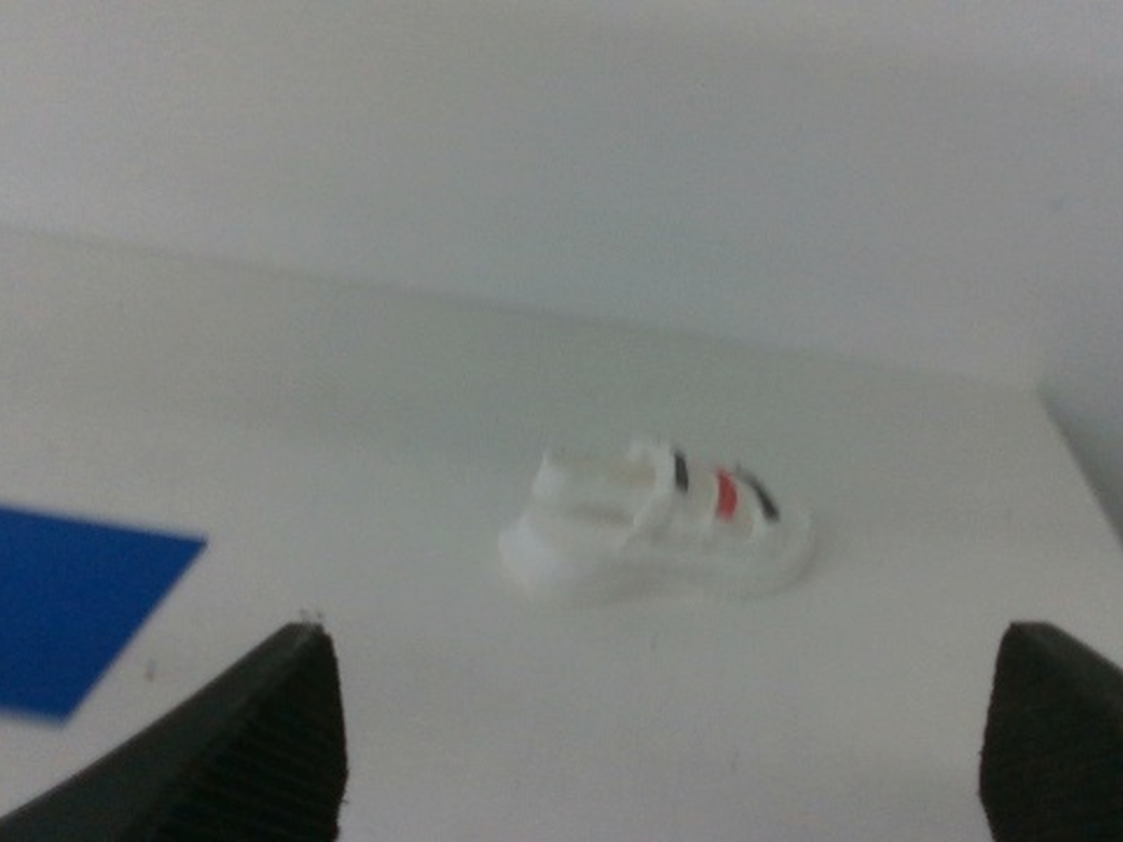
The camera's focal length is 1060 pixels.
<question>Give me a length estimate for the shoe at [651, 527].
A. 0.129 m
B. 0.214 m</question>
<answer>A</answer>
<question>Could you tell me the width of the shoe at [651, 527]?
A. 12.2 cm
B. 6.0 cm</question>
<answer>B</answer>
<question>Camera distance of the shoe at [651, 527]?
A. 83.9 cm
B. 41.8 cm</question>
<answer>B</answer>
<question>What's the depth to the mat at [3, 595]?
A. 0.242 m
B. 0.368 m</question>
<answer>B</answer>
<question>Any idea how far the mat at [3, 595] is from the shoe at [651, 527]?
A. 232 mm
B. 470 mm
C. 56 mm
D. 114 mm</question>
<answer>A</answer>
